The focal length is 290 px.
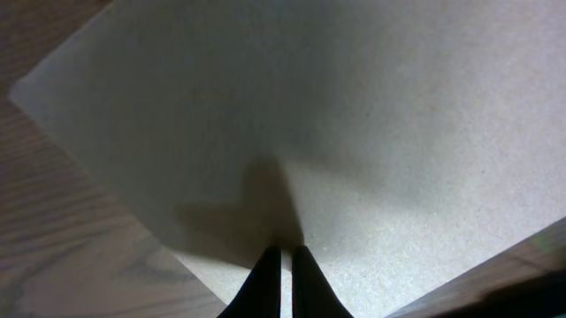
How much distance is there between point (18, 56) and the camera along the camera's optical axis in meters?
0.156

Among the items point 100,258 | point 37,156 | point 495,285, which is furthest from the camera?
point 495,285

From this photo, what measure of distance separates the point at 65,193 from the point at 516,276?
1.225 ft

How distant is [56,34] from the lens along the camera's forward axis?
0.154 metres

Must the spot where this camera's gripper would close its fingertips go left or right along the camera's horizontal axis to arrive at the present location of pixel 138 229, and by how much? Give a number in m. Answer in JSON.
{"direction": "left", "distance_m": 0.104}

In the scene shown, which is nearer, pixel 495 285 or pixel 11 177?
pixel 11 177

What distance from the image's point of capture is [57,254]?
20.7 cm

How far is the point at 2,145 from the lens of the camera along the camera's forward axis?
0.570 feet

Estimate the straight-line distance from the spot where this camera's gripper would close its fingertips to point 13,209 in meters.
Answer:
0.204

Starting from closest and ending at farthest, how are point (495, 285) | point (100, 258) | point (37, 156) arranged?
point (37, 156) < point (100, 258) < point (495, 285)

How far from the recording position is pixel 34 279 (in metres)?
0.213

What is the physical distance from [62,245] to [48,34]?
0.466ft

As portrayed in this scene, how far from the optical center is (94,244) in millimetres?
206

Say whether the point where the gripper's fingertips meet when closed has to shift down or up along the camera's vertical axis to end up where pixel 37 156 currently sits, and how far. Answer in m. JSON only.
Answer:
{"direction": "up", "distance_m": 0.035}

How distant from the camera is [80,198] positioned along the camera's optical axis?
19.2 centimetres

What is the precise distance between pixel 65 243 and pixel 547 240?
38.6cm

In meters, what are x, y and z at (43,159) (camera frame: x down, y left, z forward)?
(0.000, 0.152, 0.179)

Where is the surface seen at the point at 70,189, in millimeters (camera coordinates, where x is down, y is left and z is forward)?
(20, 142, 188)

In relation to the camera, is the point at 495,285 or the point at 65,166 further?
the point at 495,285

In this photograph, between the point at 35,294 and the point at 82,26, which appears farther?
the point at 35,294

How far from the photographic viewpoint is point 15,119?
6.64 inches

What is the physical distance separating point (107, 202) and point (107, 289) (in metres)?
0.080

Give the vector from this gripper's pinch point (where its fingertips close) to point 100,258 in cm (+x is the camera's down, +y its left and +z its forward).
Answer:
(4.0, 13.6, 11.6)

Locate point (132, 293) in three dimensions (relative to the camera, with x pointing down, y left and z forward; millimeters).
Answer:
(107, 122, 227)

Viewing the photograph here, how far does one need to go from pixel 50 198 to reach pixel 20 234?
39mm

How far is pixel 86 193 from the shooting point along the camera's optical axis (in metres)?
0.191

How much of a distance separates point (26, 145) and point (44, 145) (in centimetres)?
1.0
